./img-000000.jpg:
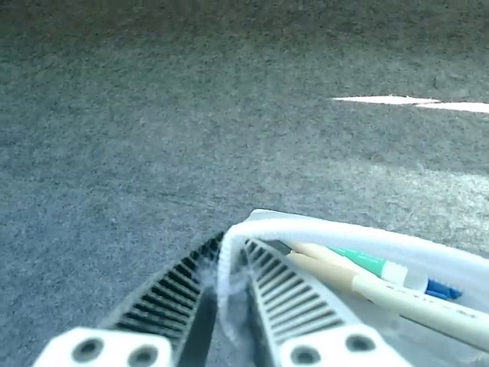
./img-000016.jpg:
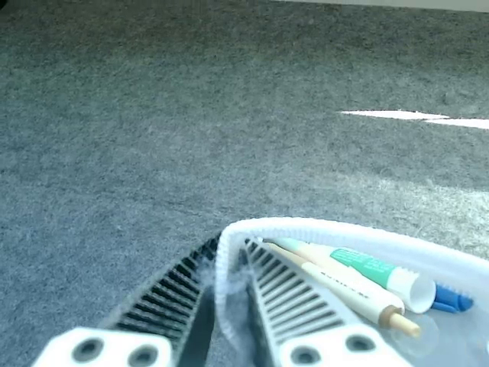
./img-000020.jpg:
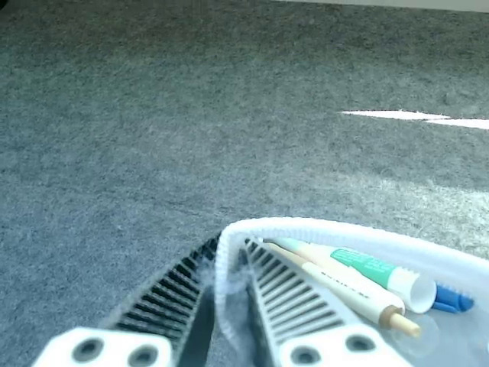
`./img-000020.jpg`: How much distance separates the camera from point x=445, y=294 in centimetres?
It's roughly 25.3 centimetres from the lens.
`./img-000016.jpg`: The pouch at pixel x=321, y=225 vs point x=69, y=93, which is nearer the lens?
Looks like the pouch at pixel x=321, y=225.
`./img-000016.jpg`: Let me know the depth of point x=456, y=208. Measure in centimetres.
Looks like 28.8 centimetres.
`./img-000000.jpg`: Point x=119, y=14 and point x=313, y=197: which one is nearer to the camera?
Point x=313, y=197 is nearer the lens.
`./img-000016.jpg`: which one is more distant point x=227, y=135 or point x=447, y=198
The more distant is point x=227, y=135.
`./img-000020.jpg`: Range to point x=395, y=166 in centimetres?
Its depth is about 30.8 centimetres.
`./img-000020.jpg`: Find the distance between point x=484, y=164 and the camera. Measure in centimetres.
Roughly 30.0 centimetres from the viewpoint.
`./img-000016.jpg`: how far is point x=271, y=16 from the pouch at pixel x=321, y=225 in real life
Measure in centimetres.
35.7 centimetres or so.
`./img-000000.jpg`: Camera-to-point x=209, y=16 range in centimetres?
Depth: 39.2 centimetres.
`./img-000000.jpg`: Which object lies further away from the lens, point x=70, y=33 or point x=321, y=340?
Point x=70, y=33 is deeper.
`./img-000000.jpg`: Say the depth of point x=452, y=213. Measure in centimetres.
The camera is 28.4 centimetres from point x=452, y=213.
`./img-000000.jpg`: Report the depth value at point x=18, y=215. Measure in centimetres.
Depth: 32.5 centimetres.
